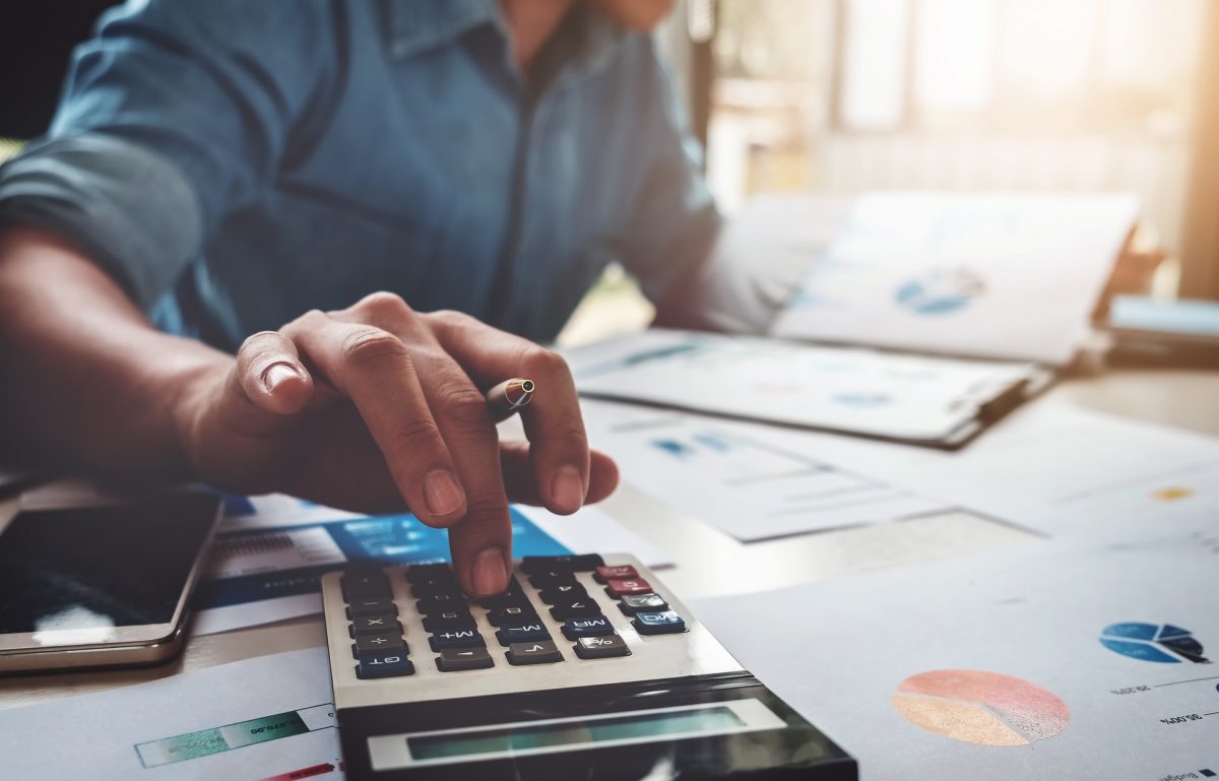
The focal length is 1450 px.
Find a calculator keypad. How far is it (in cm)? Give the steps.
Pixel: (501, 616)
Edge pixels: (347, 624), (675, 611)
Apparent size = √((675 − 347)² + (624 − 611)²) = 328 px
Real size ≈ 10.9 cm
Depth = focal length × real size ÷ apparent size = 1450 × 10.9 ÷ 328 = 48.2 cm
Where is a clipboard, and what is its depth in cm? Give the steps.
Pixel: (811, 384)
Edge pixels: (569, 362), (1044, 388)
Apparent size = √((1044 − 569)² + (388 − 362)²) = 476 px
Real size ≈ 30.7 cm
Depth = focal length × real size ÷ apparent size = 1450 × 30.7 ÷ 476 = 93.5 cm
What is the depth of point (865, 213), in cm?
122.8
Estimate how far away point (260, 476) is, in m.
0.606
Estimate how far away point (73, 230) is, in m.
0.732
